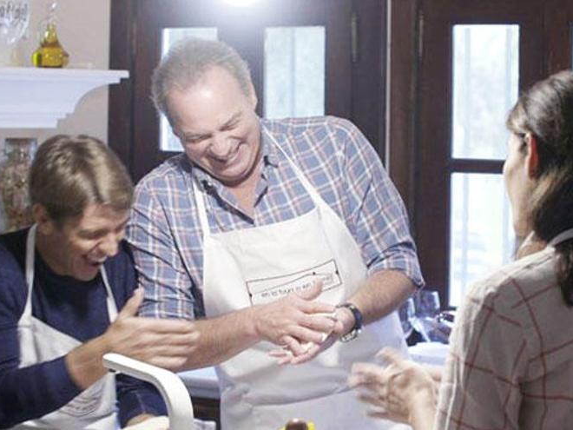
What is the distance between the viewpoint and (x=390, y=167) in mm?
4427

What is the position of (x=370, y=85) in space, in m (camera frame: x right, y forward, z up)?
(0.26, 4.41, 0.40)

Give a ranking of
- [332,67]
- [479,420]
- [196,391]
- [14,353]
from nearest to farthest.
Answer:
[479,420] → [14,353] → [196,391] → [332,67]

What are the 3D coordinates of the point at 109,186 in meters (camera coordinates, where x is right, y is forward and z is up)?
(-0.33, 2.66, 0.05)

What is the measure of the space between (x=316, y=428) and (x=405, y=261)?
0.40m

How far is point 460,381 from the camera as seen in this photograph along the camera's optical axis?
79.5 inches

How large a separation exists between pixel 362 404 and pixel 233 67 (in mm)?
760

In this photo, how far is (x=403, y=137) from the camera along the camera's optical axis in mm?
4415

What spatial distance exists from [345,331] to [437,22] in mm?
1804

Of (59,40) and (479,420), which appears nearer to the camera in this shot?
(479,420)

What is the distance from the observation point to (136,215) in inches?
114

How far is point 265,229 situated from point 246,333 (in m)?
0.27

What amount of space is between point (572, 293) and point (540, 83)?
332 millimetres

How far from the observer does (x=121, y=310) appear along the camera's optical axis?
8.89ft

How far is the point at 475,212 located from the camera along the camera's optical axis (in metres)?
4.39

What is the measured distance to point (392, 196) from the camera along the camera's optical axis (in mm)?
3043

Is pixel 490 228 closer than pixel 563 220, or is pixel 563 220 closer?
pixel 563 220

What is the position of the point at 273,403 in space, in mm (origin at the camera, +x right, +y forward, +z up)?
(-28, 2954, -395)

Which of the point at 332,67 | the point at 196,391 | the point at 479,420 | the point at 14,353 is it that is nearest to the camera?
the point at 479,420

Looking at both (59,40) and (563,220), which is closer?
(563,220)

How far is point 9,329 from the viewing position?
2643 millimetres

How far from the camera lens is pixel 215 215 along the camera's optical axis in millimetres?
2932

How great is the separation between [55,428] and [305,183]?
0.73m
